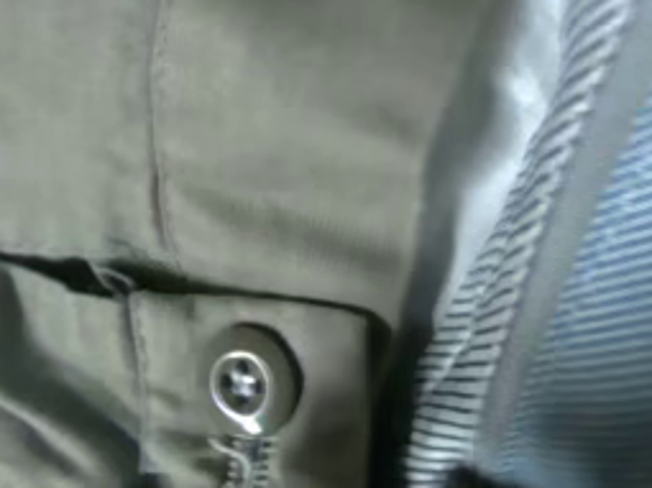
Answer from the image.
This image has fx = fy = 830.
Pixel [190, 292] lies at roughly one hundred sixteen millimetres from the camera.
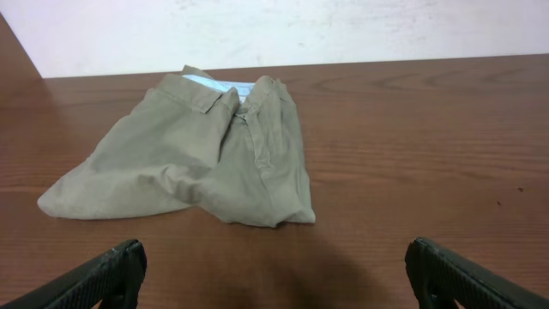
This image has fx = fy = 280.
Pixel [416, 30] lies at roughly five hundred forty-five millimetres from the camera.
